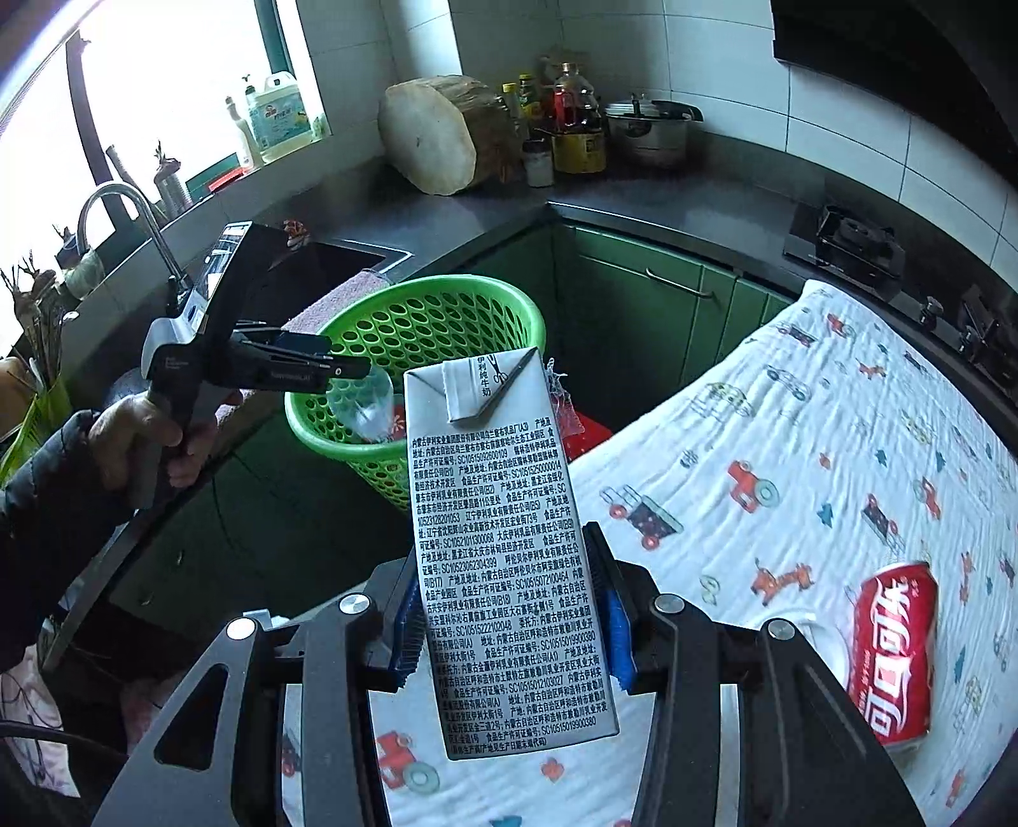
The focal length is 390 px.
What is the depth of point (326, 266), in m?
0.76
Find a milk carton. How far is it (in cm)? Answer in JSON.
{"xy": [503, 541], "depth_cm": 8.7}
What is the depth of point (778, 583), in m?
0.19
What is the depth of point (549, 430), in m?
0.10
